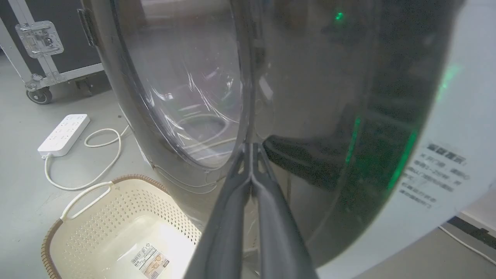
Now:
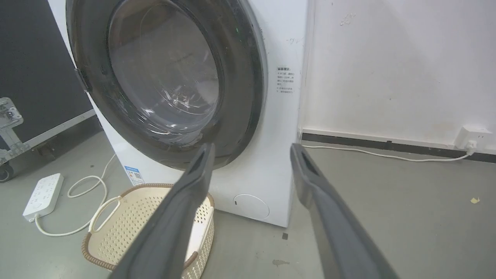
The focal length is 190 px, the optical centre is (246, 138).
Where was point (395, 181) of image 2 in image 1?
out of view
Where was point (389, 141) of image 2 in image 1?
[480, 228]
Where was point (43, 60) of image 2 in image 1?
out of view
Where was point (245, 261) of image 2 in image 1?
out of view
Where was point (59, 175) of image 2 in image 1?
[85, 116]
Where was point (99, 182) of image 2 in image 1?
[117, 139]
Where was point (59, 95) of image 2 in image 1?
hidden
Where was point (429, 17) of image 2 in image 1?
out of view
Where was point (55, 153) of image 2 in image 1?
[94, 90]
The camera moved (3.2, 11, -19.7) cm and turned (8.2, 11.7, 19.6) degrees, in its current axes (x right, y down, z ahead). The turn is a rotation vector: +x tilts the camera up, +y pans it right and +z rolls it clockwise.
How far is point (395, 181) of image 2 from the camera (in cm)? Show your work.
Same point in image 1: out of view, so can't triangulate
Estimated depth: about 72.8 cm
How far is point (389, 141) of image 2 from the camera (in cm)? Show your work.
Same point in image 1: (480, 228)
Lens distortion: too large to triangulate
Estimated depth: about 84.8 cm
